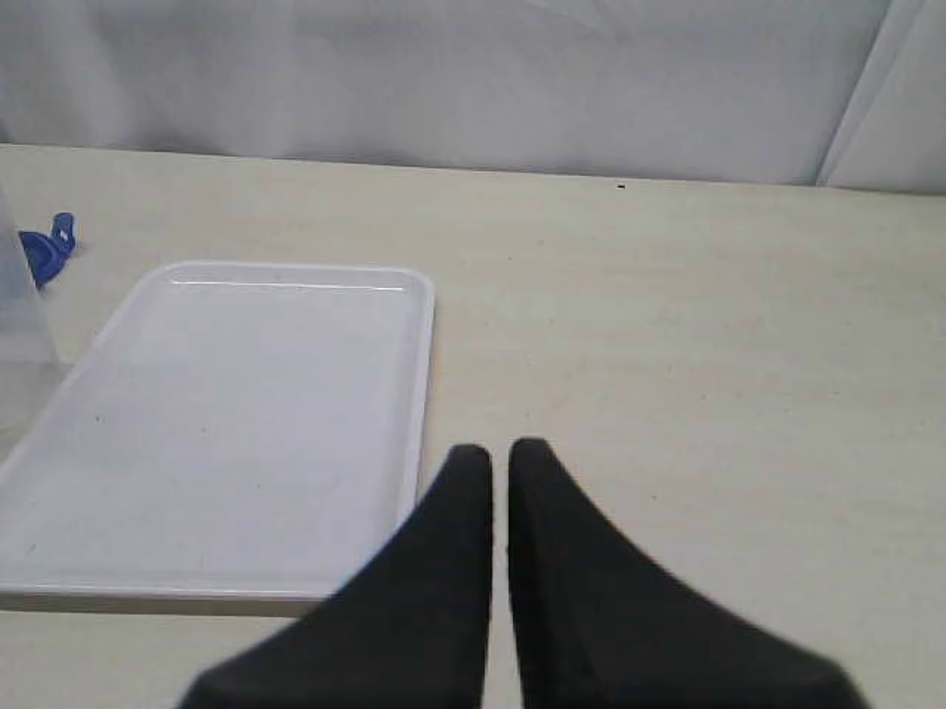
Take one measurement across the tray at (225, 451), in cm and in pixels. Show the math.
True size ≈ 20.7 cm
Edge pixels: (33, 427), (421, 434)
Size in pixels = √((421 - 33)² + (434 - 427)²) = 388 px
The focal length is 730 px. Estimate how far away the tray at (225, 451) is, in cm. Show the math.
Distance = focal length · true size / size in pixels = 730 · 20.7 / 388 = 38.9 cm
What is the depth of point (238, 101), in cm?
69.1
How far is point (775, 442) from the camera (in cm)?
40.1
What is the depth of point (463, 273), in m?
0.542
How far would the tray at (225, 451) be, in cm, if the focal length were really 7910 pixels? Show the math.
Distance = focal length · true size / size in pixels = 7910 · 20.7 / 388 = 422.0 cm
